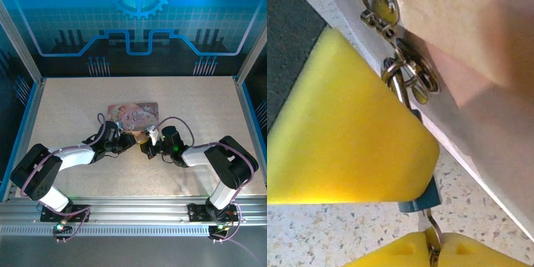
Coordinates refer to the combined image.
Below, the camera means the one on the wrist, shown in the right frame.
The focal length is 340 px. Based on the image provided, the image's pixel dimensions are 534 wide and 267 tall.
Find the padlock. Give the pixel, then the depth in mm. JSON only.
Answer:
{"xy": [422, 200], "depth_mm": 84}

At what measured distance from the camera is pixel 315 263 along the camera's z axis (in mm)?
182

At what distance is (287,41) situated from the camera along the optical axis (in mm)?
62

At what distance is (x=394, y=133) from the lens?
0.073 metres

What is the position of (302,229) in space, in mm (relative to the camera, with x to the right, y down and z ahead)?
(-55, 54, 198)

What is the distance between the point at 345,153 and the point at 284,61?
2.0 cm

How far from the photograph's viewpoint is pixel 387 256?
0.078m

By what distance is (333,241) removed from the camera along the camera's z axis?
0.184 metres

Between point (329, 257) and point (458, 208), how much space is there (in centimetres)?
7.3

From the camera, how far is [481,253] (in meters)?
0.077

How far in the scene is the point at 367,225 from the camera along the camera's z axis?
17.9 cm

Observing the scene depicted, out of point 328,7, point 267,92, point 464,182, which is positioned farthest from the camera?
point 328,7

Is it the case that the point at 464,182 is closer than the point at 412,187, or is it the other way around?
the point at 412,187

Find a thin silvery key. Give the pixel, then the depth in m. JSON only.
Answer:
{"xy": [433, 236], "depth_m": 0.086}

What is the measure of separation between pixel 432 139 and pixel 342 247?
0.395ft

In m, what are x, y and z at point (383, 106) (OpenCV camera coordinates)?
(-0.003, -0.006, 0.070)

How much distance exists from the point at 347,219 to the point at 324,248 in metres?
0.019

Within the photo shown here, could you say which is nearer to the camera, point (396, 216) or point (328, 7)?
point (396, 216)

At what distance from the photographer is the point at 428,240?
0.279 ft
